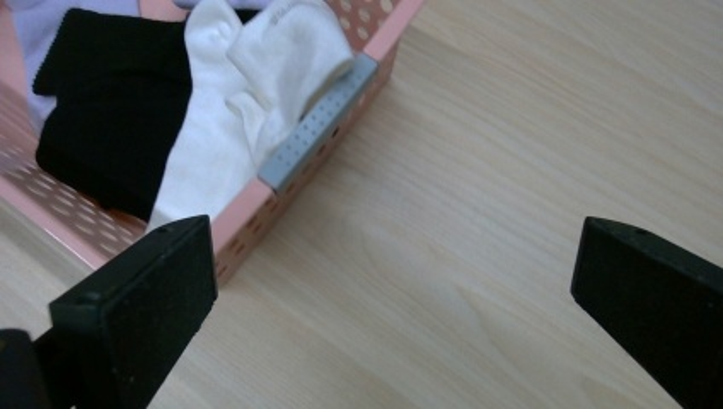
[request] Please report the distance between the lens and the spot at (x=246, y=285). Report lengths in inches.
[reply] 8.7 in.
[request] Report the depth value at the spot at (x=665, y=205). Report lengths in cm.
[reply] 24.8 cm.
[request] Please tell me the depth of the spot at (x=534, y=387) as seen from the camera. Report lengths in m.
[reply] 0.210 m.
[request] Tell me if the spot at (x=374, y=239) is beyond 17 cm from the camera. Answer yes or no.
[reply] Yes.
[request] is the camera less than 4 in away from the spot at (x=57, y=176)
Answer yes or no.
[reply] No.
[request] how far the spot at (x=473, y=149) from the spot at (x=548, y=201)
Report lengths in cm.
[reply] 6.0 cm.
